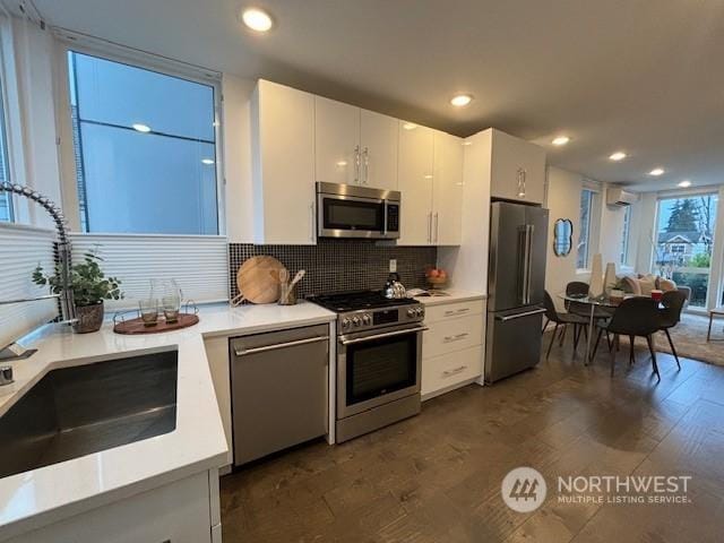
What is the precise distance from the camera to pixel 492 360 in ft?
9.55

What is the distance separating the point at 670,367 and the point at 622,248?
406cm

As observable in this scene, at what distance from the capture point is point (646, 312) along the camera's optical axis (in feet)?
9.91

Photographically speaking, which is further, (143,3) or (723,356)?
(723,356)

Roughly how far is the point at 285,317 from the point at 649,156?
16.1 ft

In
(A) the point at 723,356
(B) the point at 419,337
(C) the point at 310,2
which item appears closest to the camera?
(C) the point at 310,2

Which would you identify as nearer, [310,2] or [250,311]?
[310,2]

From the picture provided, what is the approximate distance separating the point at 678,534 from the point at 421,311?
1.67 meters

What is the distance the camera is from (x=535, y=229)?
9.97 ft

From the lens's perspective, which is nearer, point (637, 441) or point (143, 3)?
point (143, 3)

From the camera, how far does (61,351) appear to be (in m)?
1.27

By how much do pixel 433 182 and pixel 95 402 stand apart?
8.71 feet

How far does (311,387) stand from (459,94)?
2.38 metres

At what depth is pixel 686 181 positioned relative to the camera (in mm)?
5406

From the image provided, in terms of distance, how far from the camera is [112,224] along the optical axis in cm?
197

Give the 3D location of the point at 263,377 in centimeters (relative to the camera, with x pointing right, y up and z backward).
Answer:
(-57, -61, -180)

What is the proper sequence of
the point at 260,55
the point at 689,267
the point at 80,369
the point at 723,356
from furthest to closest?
the point at 689,267 > the point at 723,356 > the point at 260,55 > the point at 80,369

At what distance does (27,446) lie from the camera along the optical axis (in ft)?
3.32

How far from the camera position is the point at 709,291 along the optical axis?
572cm

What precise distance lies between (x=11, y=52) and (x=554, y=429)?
4.01 meters

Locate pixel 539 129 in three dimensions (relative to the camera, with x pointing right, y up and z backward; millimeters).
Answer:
(1747, 1401, -3059)

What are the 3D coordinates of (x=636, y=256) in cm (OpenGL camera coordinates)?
(586, 33, -662)

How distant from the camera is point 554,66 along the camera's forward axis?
1967mm
